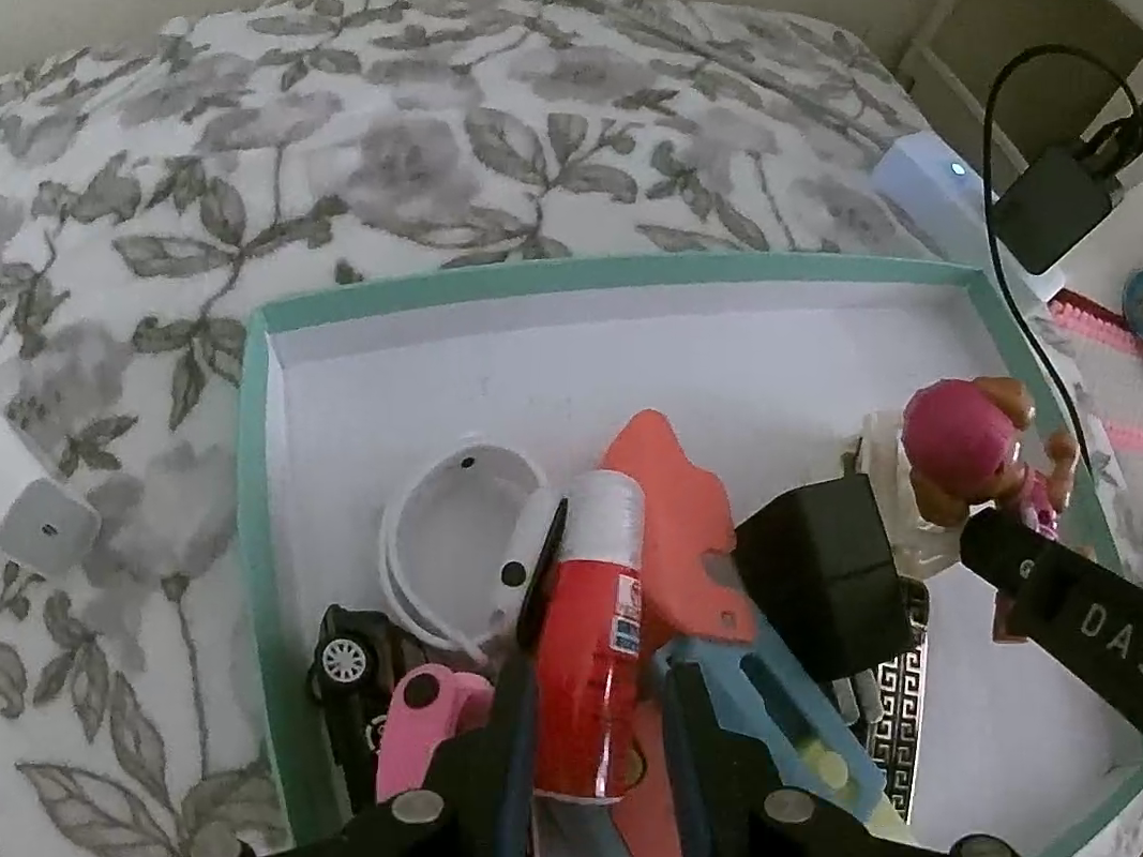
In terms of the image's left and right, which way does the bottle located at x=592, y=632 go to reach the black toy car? Left
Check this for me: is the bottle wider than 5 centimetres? No
